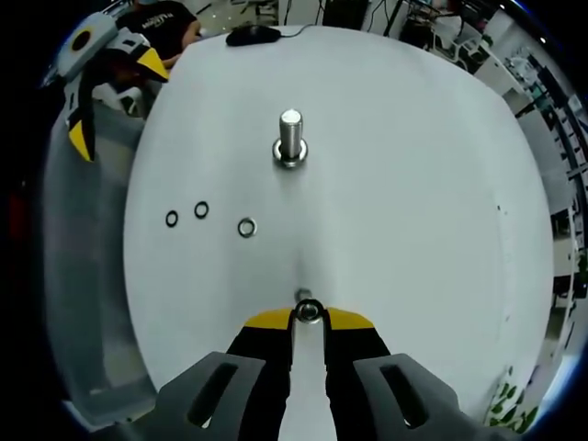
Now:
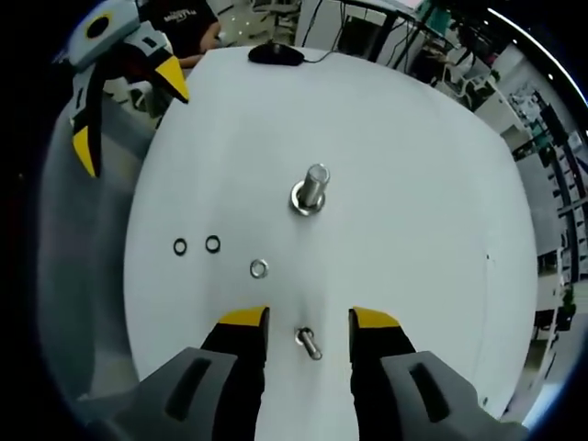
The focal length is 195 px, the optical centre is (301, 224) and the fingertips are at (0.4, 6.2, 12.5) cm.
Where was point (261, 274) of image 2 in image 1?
[249, 232]
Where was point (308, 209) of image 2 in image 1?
[291, 160]
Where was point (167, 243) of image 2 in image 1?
[160, 217]
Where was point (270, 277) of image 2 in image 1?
[259, 234]
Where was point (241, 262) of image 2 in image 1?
[229, 223]
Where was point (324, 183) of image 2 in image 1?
[298, 124]
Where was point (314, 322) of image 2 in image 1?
[313, 279]
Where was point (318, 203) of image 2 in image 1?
[301, 153]
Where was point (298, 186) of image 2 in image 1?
[279, 141]
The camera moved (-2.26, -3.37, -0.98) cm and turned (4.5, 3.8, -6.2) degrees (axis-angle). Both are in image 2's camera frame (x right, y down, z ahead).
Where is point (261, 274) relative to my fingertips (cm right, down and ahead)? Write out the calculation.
Same point in image 1: (249, 232)
Lens distortion: small
With the camera's turn undone = (249, 232) rotated by (-4.5, -3.8, 6.2) degrees = (233, 241)
Parallax in y = 241 − 274 = -33 px
Pixels from centre = 241 − 224 = 17 px
Depth = (focal length × move down − pixels from centre × move ahead) / parallax = (195 × (-3.37) − 17 × (-0.98)) / (-33) = (-657.15 − (-16.66)) / (-33) = -640.49 / (-33) = 19.4 cm
Right of the camera ≈ -4.1 cm
Down from the camera ≈ 5.1 cm
From the fingertips = (right, down, depth) − fingertips = (-4.1, 5.1, 19.4) − (0.4, 6.2, 12.5) = (-4.5, -1.1, 6.9) cm
Between the fingers? no
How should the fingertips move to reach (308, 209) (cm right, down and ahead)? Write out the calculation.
Same point in image 1: (291, 160)
Lens distortion: small
With the camera's turn undone = (291, 160) rotated by (-4.5, -3.8, 6.2) degrees = (284, 175)
Parallax in y = 175 − 209 = -34 px
Pixels from centre = 175 − 224 = -49 px
Depth = (focal length × move down − pixels from centre × move ahead) / parallax = (195 × (-3.37) − (-49) × (-0.98)) / (-34) = (-657.15 − 48.02) / (-34) = -705.17 / (-34) = 20.7 cm
Right of the camera = (x − centre x) × depth / focal length = (308 − 301) × 20.7 / 195 = 0.7 cm
Down from the camera = (y − centre y) × depth / focal length = (209 − 224) × 20.7 / 195 = -1.6 cm
From the fingertips = (right, down, depth) − fingertips = (0.7, -1.6, 20.7) − (0.4, 6.2, 12.5) = (0.3, -7.8, 8.2) cm
Between the fingers? no
